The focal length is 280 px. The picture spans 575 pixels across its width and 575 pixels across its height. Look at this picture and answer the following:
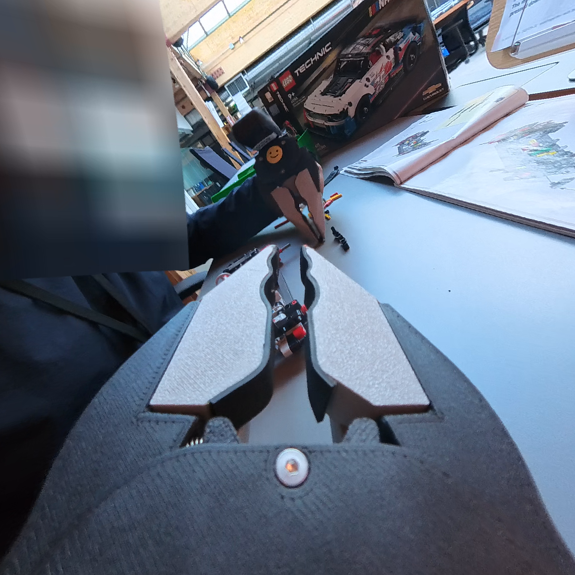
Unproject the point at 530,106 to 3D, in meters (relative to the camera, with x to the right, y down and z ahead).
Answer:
(0.307, -0.230, 0.338)

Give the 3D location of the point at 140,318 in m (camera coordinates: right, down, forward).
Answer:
(-0.201, 0.040, 0.389)

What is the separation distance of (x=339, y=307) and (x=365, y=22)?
83.2cm

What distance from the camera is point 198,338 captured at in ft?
0.269

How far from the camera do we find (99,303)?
13.90 inches

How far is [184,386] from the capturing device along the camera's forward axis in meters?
0.070

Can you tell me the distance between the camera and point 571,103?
0.947ft

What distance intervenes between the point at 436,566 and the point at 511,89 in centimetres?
51.5

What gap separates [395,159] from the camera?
16.87 inches

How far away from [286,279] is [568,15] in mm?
398

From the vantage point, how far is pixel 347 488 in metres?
0.049

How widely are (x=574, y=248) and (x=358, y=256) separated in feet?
0.556

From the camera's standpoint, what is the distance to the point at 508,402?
13.4 cm

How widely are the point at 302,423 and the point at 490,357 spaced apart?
0.119m

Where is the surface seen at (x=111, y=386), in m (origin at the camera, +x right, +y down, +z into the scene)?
(-0.043, 0.024, 0.070)

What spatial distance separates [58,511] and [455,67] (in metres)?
4.516

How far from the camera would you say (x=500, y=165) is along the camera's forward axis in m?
0.277

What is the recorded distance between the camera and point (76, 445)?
0.192 feet
